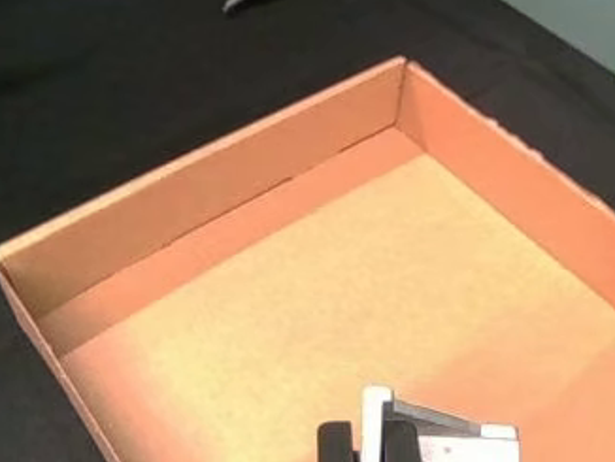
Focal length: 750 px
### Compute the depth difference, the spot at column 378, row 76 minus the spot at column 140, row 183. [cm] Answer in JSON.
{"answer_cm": 5.3}

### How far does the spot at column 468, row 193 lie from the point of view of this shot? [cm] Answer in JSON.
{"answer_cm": 34.9}

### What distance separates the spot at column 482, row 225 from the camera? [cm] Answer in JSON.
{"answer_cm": 33.7}

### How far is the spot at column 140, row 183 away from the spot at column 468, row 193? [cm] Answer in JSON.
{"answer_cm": 15.3}

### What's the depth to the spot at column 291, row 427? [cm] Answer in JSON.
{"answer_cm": 27.0}

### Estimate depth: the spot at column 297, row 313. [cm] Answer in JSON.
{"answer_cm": 30.1}

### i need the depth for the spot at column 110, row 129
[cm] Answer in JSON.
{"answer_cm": 36.2}

